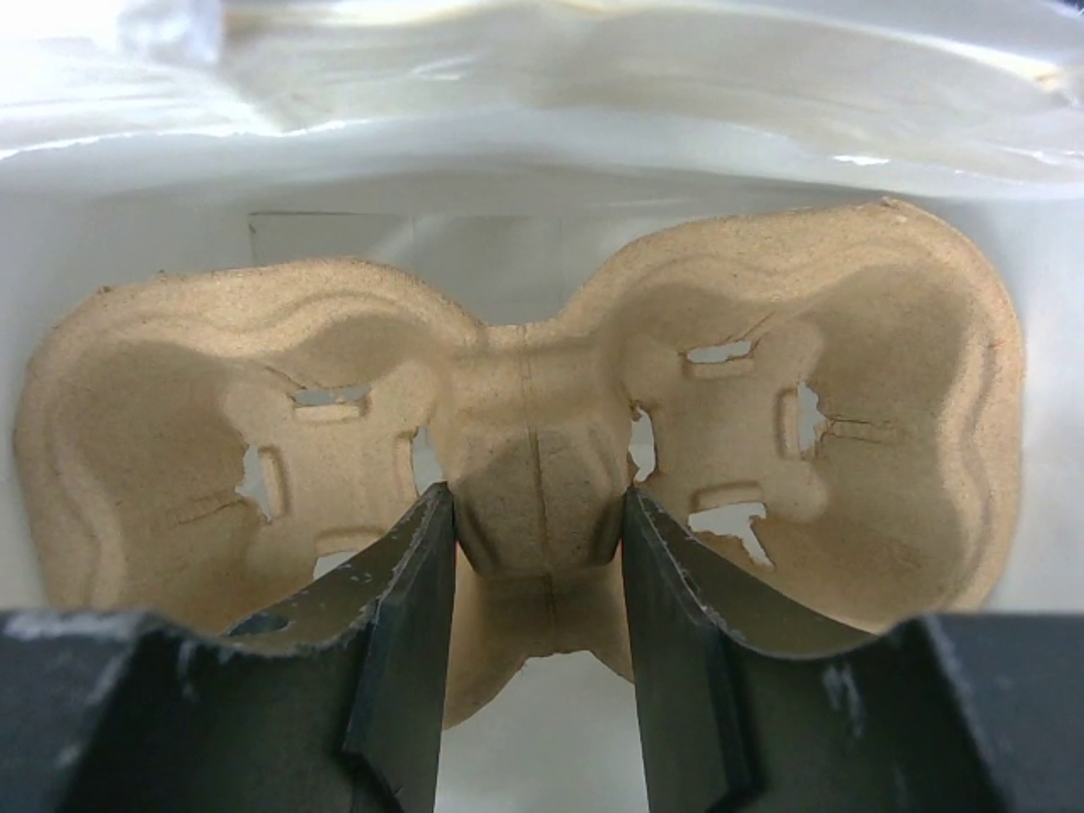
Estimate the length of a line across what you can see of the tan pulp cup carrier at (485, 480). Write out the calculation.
Actual size ~ 20.6 cm
Endpoints: (33, 528), (1019, 424)
Apparent size = sqrt((1019 - 33)**2 + (528 - 424)**2) = 991 px
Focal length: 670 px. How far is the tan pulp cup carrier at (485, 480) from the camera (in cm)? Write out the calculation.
Distance from the camera = focal length * actual size / apparent size = 670 * 20.6 / 991 = 13.9 cm
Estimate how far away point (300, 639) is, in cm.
6.8
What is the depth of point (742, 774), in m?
0.062
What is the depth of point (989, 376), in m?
0.140
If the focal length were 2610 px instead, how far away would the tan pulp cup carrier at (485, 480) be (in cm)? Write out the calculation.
Distance from the camera = focal length * actual size / apparent size = 2610 * 20.6 / 991 = 54.3 cm
